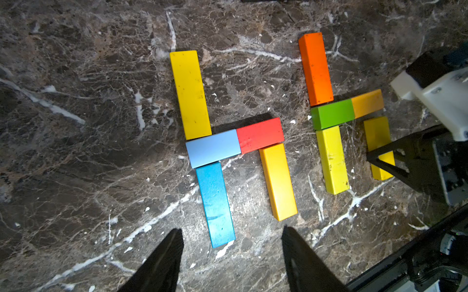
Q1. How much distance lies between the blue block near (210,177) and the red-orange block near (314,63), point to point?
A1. Around 19.8 cm

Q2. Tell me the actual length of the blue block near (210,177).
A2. Around 9.0 cm

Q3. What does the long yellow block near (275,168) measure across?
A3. Around 3.2 cm

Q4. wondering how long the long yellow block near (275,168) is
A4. Around 9.1 cm

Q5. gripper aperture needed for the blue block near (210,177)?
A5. Around 2.8 cm

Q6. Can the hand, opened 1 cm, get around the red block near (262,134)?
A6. No

